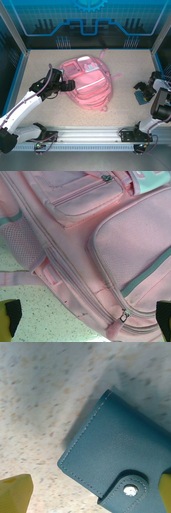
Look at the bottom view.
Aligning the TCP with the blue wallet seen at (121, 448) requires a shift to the right.
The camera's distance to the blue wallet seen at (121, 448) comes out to 87mm.
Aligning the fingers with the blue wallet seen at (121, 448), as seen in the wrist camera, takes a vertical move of 23mm up.
